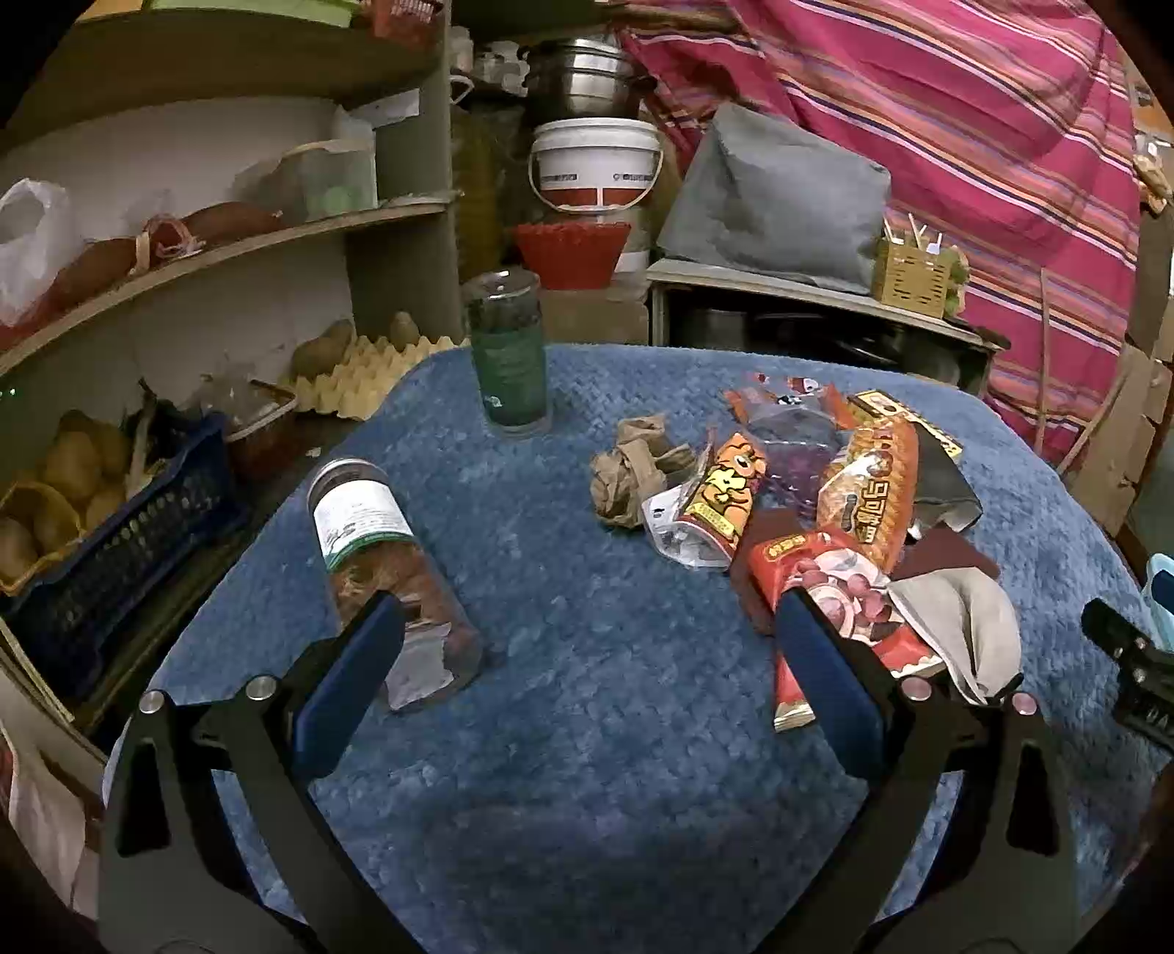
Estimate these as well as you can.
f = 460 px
Query: If you counted objects on each side of the photo's vertical midline, which side's count, left or right, would leave out the long orange wrapper at pixel <870, 483>?
Result: left
Query: Using column numbers that increase to the right, is the column of the red snack wrapper at pixel <829, 586> the bigger number compared with the green jar at pixel <511, 360>?
Result: yes
Query: Scanning the photo from its left edge to its right, does the centre come before or after the long orange wrapper at pixel <870, 483>?
Result: before
Query: If columns are counted from the image's left edge, is the red snack wrapper at pixel <829, 586>'s column number minus the green jar at pixel <511, 360>'s positive or negative?
Result: positive
Query: Would it be wrong to deny that the fallen jar at pixel <389, 558> is to the left of the small orange packet at pixel <722, 492>, from the camera's perspective?
Result: yes
